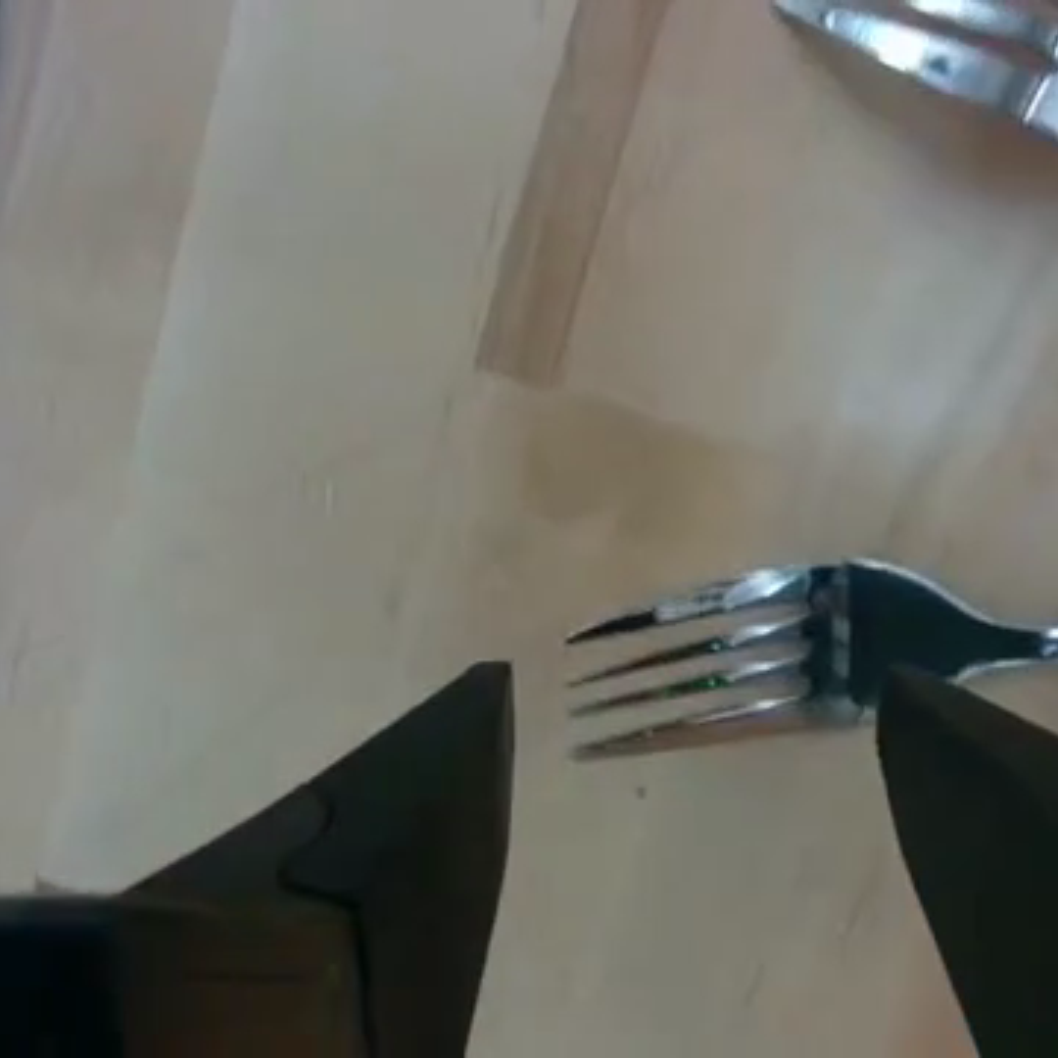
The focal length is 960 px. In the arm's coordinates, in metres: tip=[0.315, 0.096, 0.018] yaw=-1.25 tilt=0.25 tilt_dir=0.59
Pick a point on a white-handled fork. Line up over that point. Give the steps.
White-handled fork: pixel (900, 639)
Where the gripper would land: (698, 655)
Error right in the image ≈ 0.028 m
Error up in the image ≈ 0.002 m
Image right, in the arm's axes = (cos(yaw), sin(yaw)) = (cos(-1.25), sin(-1.25)) = (0.315, -0.949)
Image up, in the arm's axes = (-sin(yaw), cos(yaw)) = (0.949, 0.315)
Move = error right · image right + error up · image up = 0.028 · (0.315, -0.949) + 0.002 · (0.949, 0.315) = (0.011, -0.026) m
Target = tip + move = (0.315, 0.096) + (0.011, -0.026) = (0.326, 0.070) m
Length of the move = √(0.011² + (-0.026)²) = 0.028 m
Already lined up (within 0.02 m)? 0.028 ≥ 0.02, so no
